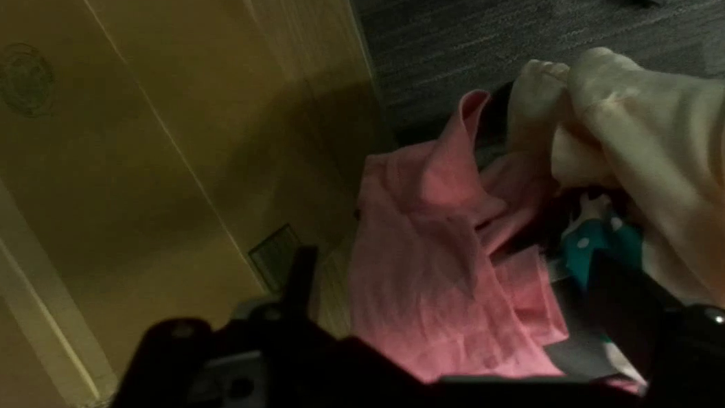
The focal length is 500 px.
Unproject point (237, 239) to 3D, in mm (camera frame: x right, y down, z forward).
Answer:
(-86, 24, 348)

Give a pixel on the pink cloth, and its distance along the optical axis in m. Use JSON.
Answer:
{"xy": [441, 275], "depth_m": 0.229}

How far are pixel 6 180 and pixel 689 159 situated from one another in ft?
1.433

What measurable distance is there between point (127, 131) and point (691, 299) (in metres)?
0.336

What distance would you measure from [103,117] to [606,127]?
0.313 metres

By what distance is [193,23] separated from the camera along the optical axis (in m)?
0.440

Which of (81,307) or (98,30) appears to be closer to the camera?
(98,30)

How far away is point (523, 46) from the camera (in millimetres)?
1240

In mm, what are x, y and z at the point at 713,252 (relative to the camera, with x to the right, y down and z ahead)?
(127, 17, 183)

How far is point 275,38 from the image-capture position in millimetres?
579

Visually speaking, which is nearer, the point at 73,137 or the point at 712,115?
the point at 712,115

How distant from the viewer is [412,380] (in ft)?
0.288

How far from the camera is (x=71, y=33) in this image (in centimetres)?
33.6

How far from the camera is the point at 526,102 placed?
334 millimetres

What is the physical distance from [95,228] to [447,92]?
107.7 cm

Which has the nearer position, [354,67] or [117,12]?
[117,12]

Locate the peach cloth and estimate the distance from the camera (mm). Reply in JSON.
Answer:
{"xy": [660, 139], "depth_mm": 203}

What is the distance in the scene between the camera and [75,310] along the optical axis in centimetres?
39.3

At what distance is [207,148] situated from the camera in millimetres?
368
